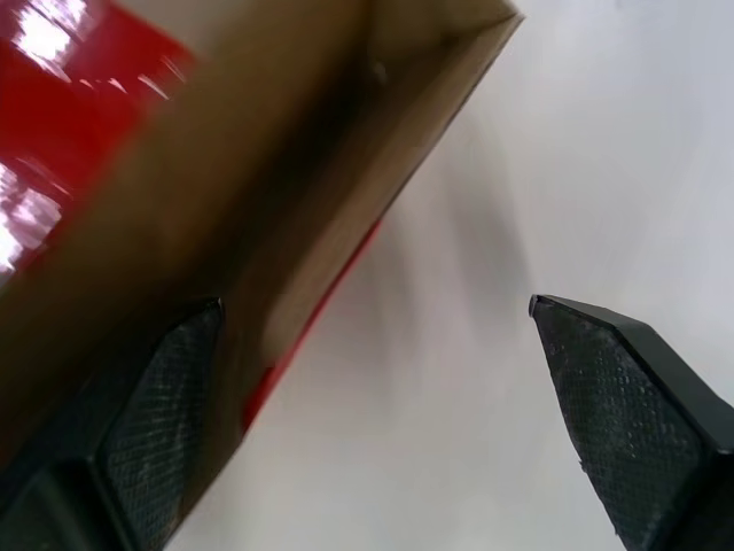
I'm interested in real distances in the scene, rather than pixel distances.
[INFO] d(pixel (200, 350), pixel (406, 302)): 0.062m
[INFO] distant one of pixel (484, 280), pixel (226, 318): Pixel (484, 280)
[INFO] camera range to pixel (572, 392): 0.085m
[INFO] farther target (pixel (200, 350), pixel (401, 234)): Pixel (401, 234)
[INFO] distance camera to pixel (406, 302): 0.128m
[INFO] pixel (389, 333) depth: 0.127m
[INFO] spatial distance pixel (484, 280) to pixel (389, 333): 0.031m
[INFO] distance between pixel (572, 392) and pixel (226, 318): 0.070m
